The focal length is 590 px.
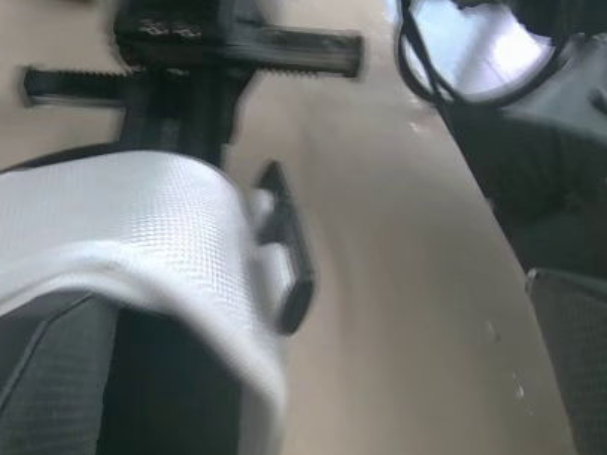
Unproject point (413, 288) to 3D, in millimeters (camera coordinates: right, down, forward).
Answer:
(41, 23, 217)

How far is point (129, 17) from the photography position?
181 millimetres

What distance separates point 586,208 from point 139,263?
0.918m

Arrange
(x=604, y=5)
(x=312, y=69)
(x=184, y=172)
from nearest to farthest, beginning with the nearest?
(x=184, y=172)
(x=312, y=69)
(x=604, y=5)

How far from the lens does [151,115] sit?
0.183 meters

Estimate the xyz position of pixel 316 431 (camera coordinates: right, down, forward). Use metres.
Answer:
(0.004, 0.057, 0.160)

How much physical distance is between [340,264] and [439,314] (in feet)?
0.130

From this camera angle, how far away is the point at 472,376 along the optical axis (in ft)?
0.620

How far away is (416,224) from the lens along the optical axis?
251 millimetres

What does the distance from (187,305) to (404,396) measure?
0.101 meters

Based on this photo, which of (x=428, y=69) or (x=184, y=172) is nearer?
(x=184, y=172)

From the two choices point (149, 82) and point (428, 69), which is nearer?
point (149, 82)

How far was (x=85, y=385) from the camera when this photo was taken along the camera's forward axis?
8.0 cm

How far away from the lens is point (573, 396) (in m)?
0.088

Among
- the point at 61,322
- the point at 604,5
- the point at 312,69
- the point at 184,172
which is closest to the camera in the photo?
the point at 61,322

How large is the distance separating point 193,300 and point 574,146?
0.935m

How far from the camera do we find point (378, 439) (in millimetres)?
162

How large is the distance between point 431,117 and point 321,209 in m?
0.126

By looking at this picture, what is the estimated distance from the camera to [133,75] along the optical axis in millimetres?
194

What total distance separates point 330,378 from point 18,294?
10.6cm

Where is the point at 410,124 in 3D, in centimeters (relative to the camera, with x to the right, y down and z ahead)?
(5.8, -5.5, 32.5)

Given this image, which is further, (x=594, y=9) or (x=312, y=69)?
(x=594, y=9)

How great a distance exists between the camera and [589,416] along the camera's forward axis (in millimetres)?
83
